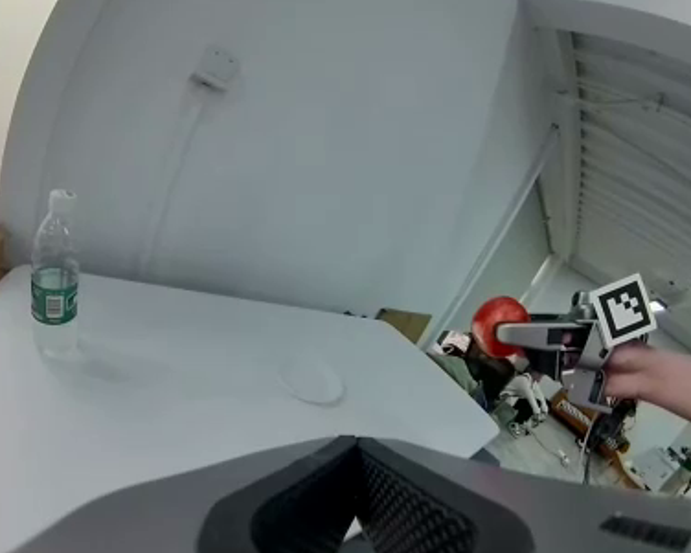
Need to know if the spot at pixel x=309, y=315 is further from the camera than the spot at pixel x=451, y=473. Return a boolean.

True

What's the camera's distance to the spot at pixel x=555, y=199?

Approx. 266.4 centimetres.

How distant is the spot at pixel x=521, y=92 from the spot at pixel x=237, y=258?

Approx. 160.5 centimetres.

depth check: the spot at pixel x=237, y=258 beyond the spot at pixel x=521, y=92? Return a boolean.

False

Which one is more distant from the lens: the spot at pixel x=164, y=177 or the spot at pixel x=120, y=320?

The spot at pixel x=164, y=177.

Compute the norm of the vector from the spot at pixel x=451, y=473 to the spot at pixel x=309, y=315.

Approx. 75.2 centimetres.

